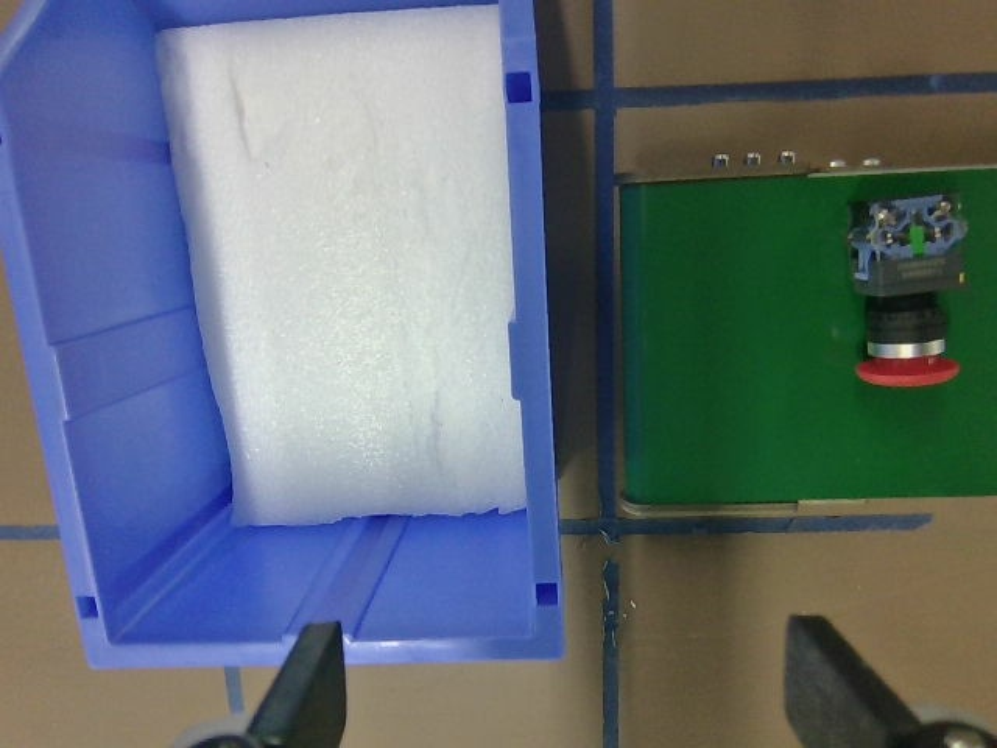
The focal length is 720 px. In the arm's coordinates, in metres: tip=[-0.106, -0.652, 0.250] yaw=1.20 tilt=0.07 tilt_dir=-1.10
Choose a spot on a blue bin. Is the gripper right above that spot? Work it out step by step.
Blue bin: pixel (178, 588)
Going straight down, the gripper lands at: (552, 477)
Gap right in the picture ~ -0.179 m
Gap up in the picture ~ -0.071 m
Picture right, in the arm's axes = (cos(yaw), sin(yaw)) = (cos(1.20), sin(1.20)) = (0.362, 0.932)
Picture up, in the arm's axes = (-sin(yaw), cos(yaw)) = (-0.932, 0.362)
Move = gap right * picture right + gap up * picture up = -0.179 * (0.362, 0.932) + (-0.071) * (-0.932, 0.362) = (0.001, -0.193) m
New position = tip + move = (-0.106, -0.652) + (0.001, -0.193) = (-0.105, -0.845) m
Distance to move = sqrt(0.001**2 + (-0.193)**2) = 0.193 m
Lined up (within 0.02 m)? 0.193 >= 0.02, so no
